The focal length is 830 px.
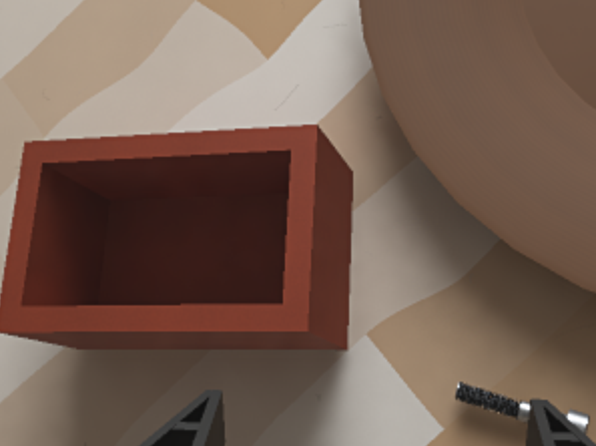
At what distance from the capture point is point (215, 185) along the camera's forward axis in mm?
274

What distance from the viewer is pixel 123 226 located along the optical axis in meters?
0.294

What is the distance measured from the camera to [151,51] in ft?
1.030

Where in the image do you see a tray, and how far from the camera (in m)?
[181, 242], 0.286 m

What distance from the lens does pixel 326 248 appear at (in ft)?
0.791

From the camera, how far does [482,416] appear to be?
0.245 m

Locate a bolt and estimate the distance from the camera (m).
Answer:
(510, 404), 0.237 m
